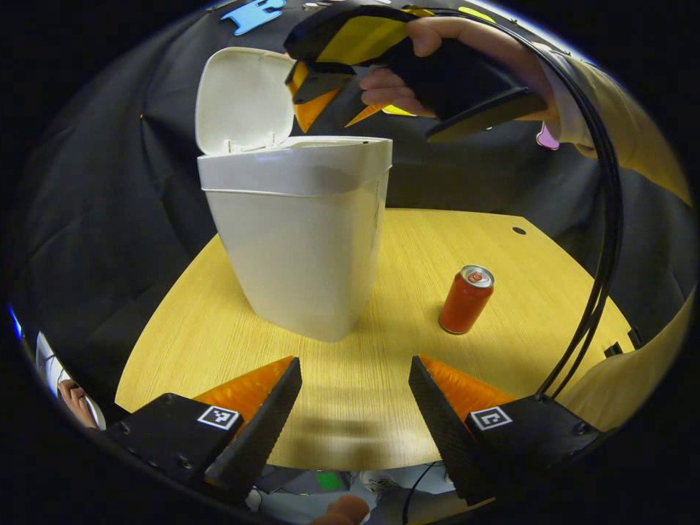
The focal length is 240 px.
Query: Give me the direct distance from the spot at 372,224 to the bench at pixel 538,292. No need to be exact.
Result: I get 440 mm.
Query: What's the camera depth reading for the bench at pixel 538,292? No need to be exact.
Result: About 400 mm.
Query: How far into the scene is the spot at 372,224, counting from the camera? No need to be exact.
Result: It's about 269 mm away.
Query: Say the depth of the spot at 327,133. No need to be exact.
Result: Estimated at 499 mm.
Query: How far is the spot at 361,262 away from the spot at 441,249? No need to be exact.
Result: Around 323 mm, point to point.
